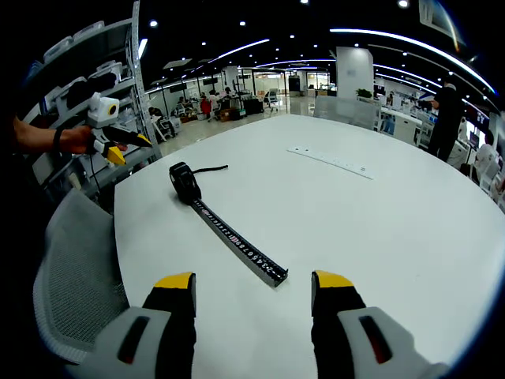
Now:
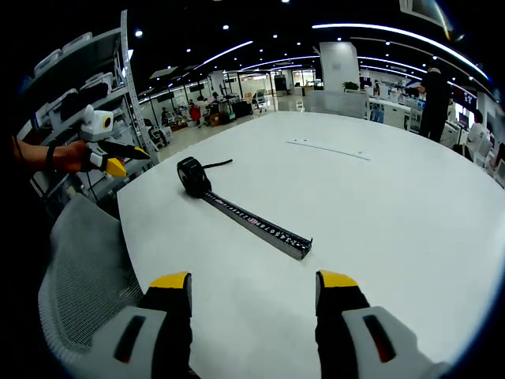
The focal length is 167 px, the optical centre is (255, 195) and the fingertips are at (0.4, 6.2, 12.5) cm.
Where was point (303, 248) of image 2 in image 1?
[278, 276]
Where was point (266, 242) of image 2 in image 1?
[243, 264]
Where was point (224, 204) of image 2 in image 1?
[210, 216]
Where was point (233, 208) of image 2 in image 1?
[217, 221]
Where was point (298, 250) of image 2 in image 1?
[272, 278]
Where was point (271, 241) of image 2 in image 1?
[248, 263]
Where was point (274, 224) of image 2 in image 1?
[254, 246]
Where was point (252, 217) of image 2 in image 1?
[233, 234]
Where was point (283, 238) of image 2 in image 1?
[260, 262]
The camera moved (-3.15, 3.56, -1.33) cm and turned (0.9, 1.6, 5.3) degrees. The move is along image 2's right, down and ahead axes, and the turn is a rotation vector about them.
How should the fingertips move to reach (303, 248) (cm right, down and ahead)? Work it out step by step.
Match in image 1: (278, 276)
Lens distortion: too large to triangulate
Estimated depth ≈ 21.2 cm
Right of the camera ≈ 6.5 cm
Down from the camera ≈ 7.2 cm
Offset = (right, down, depth) - fingertips = (6.5, 7.2, 21.2) - (0.4, 6.2, 12.5) = (6.1, 1.0, 8.7) cm
Between the fingers? no
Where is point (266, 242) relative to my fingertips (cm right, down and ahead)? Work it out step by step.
Match in image 1: (243, 264)
Lens distortion: too large to triangulate
Estimated depth ≈ 24.8 cm
Right of the camera ≈ 1.7 cm
Down from the camera ≈ 7.3 cm
Offset = (right, down, depth) - fingertips = (1.7, 7.3, 24.8) - (0.4, 6.2, 12.5) = (1.3, 1.1, 12.3) cm
Between the fingers? no
